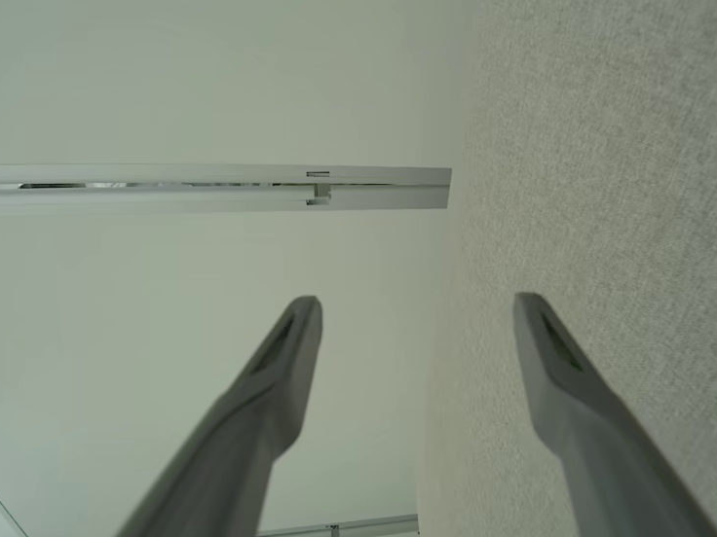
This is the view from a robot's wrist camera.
The depth of the point at [557, 534] is 225 millimeters.
The actual distance between the point at [609, 87] and the point at [318, 411] is close to 969 millimeters.
As the crow flies, the point at [612, 102] to the point at [602, 42] is 26 millimeters.
Looking through the camera, the point at [318, 411] is about 1049 millimeters away.
Looking at the point at [107, 53] and the point at [609, 87], the camera sits closer to the point at [609, 87].
The depth of the point at [612, 102] is 174 millimeters.
